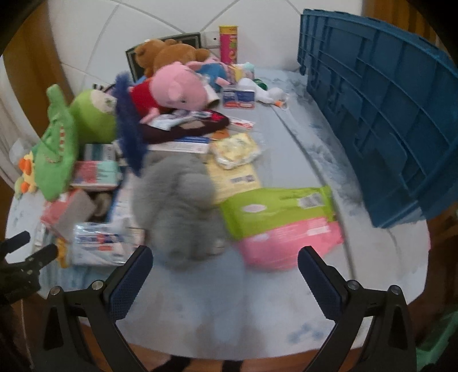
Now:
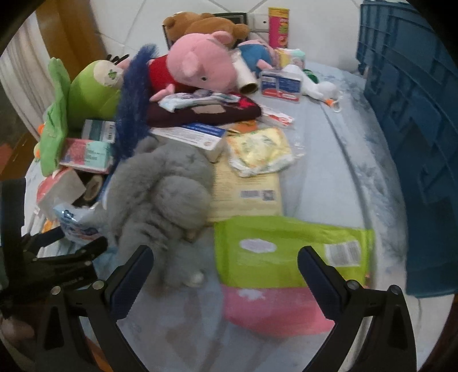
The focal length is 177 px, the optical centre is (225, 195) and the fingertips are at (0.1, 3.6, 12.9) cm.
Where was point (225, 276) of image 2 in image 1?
[238, 234]
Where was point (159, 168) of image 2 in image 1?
[175, 170]
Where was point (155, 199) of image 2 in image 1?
[179, 191]
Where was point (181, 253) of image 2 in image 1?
[203, 227]
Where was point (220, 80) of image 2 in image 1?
[197, 101]
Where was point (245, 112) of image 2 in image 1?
[219, 124]
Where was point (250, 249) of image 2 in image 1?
[250, 211]
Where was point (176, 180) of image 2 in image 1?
[191, 176]
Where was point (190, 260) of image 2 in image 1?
[211, 230]
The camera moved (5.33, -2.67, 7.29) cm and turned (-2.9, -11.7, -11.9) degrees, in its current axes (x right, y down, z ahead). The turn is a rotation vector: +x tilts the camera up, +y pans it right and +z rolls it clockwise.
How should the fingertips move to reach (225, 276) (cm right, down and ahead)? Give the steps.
Same point in image 1: (238, 234)
Lens distortion: too large to triangulate
Depth by eye: about 14.5 cm
Right of the camera: about 0.0 cm
Down from the camera: about 7.2 cm
Offset = (right, down, depth) - fingertips = (0.0, 7.2, 14.5) - (0.1, 3.6, 12.9) = (-0.1, 3.6, 1.6) cm
Between the fingers? no
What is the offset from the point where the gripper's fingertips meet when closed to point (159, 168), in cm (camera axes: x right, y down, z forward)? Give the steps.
Same point in image 1: (175, 170)
Lens distortion: small
Corrected for the turn = (175, 170) rotated by (2.9, 11.7, 11.9) degrees = (219, 156)
Parallax in x = 219 - 159 = 60 px
Pixels from centre = 219 - 225 = -6 px
Depth = (focal length * move right - pixels from centre * move ahead) / parallax = (177 * 5.33 - (-6) * 7.29) / 60 = (943.41 - (-43.74)) / 60 = 987.15 / 60 = 16.5 cm
Right of the camera: about -6.5 cm
Down from the camera: about -2.7 cm
Offset = (right, down, depth) - fingertips = (-6.5, -2.7, 16.5) - (0.1, 3.6, 12.9) = (-6.6, -6.3, 3.6) cm
Between the fingers? no
